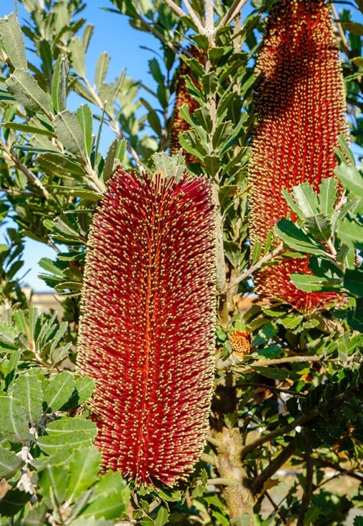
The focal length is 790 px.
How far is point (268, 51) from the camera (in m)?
0.701
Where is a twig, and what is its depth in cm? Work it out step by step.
Position in the image: (300, 420)
Edge pixels: (241, 453), (360, 386)
Size in pixels = √((360 − 241)² + (453 − 386)²) = 137 px
Real size ≈ 11.2 cm
Distance from the camera = focal length × real size / size in pixels = 790 × 11.2 / 137 = 64.6 cm
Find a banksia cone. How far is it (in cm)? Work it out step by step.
Position in the image: (151, 324)
Edge pixels: (148, 481), (157, 174)
Size in pixels = √((157 − 148)² + (481 − 174)²) = 307 px
Real size ≈ 22.2 cm
Distance from the camera = focal length × real size / size in pixels = 790 × 22.2 / 307 = 57.1 cm
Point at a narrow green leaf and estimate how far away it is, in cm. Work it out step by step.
Position in the image: (59, 83)
Edge pixels: (57, 111), (61, 55)
Size in pixels = √((61 − 57)² + (111 − 55)²) = 56 px
Real size ≈ 4.1 cm
Distance from the camera = focal length × real size / size in pixels = 790 × 4.1 / 56 = 57.8 cm
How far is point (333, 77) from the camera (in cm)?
67.2
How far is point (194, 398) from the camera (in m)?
0.567
